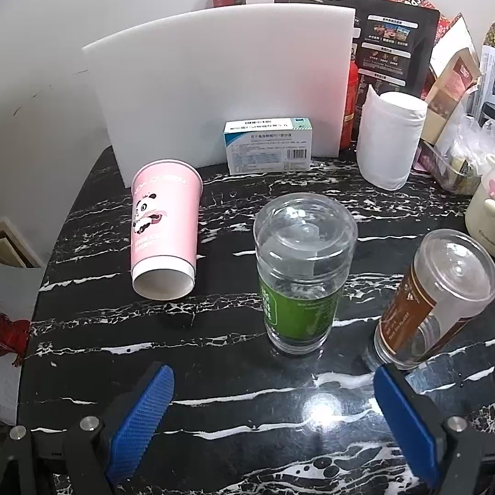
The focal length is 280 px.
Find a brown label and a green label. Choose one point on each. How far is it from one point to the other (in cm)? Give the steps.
Brown label: pixel (411, 305), depth ≈ 16.8 cm
Green label: pixel (293, 317), depth ≈ 18.8 cm
Difference across the image ≈ 7.7 cm
Depth difference = 18.8 - 16.8 = 2.0 cm
Straight-line distance = √(difference across the image² + depth difference²) = √(7.7² + 2.0²) = 8.0 cm
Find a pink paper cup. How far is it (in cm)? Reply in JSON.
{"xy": [165, 188], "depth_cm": 26.9}
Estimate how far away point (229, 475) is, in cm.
18.8
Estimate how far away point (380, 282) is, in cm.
29.0
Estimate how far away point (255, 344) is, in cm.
25.5
